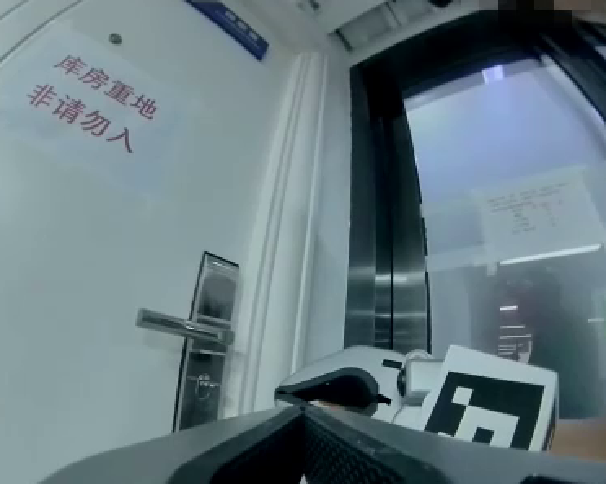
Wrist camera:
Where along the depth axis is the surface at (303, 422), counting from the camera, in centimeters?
8.5

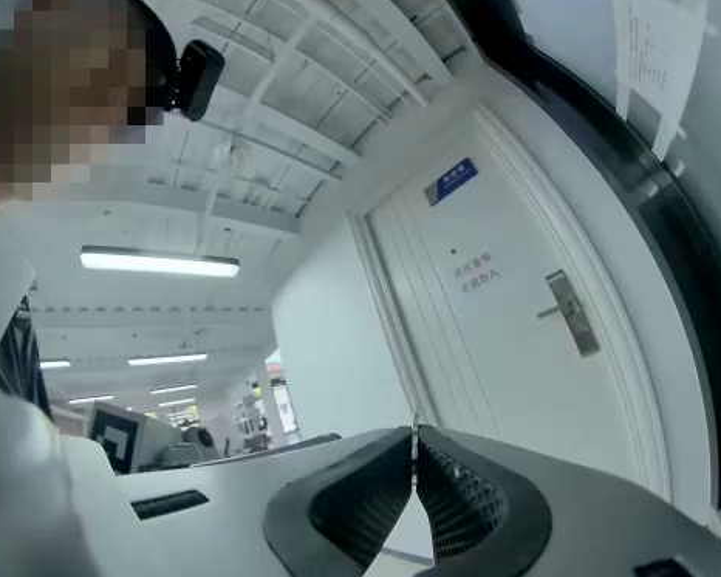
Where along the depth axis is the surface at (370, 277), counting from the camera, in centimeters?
132.7

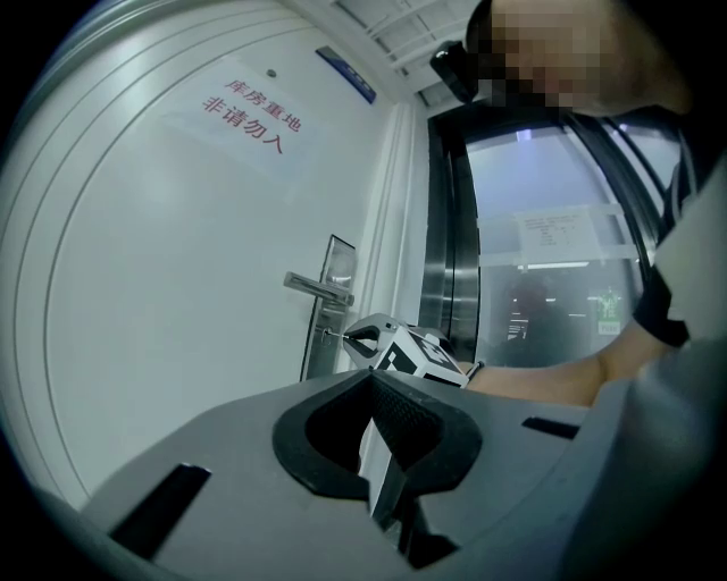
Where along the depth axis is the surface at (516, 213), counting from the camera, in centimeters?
55.4

